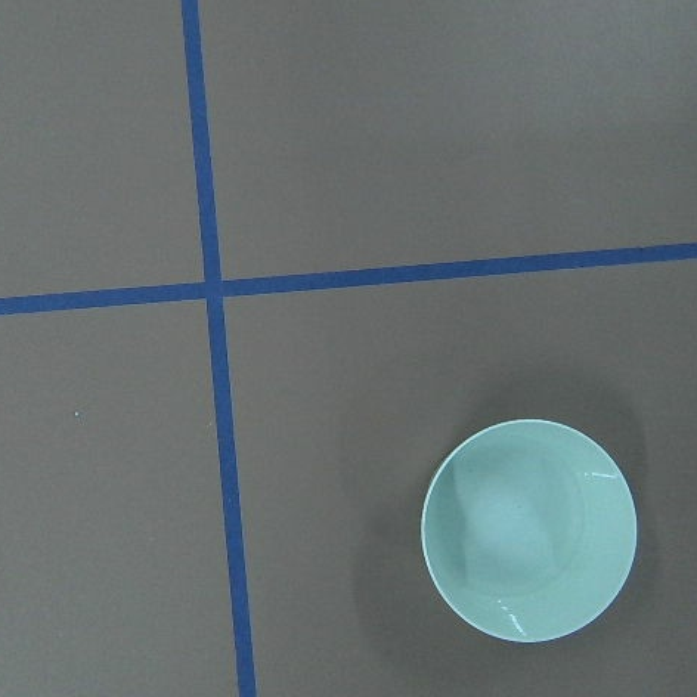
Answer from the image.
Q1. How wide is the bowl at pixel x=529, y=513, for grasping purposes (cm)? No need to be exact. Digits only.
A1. 12

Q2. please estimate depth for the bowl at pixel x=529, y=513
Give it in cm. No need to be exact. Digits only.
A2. 42

